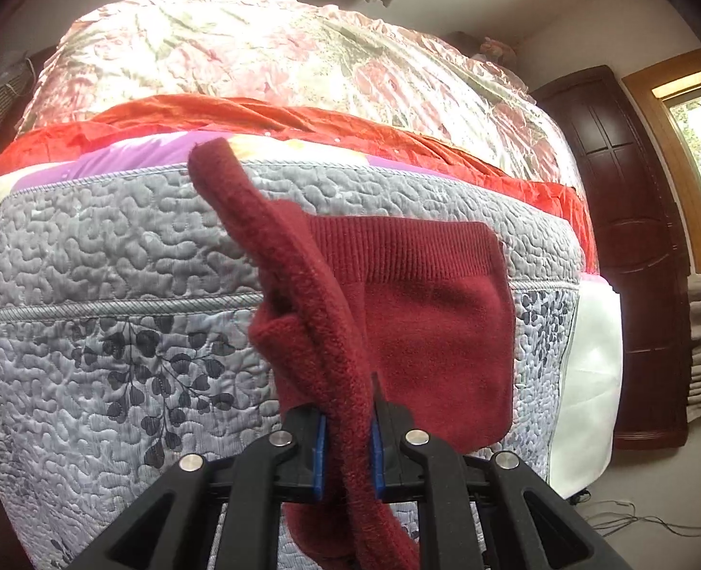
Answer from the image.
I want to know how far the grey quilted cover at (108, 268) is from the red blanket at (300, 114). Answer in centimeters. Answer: About 51.0 centimeters apart.
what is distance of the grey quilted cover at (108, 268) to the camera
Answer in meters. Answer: The camera is 0.224 meters from the grey quilted cover at (108, 268).
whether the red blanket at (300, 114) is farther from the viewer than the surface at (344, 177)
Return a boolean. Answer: true
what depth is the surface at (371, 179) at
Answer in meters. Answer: That's 0.331 meters.
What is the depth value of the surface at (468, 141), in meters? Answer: Depth: 0.777 meters.
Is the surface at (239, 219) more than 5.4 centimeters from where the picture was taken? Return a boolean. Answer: true
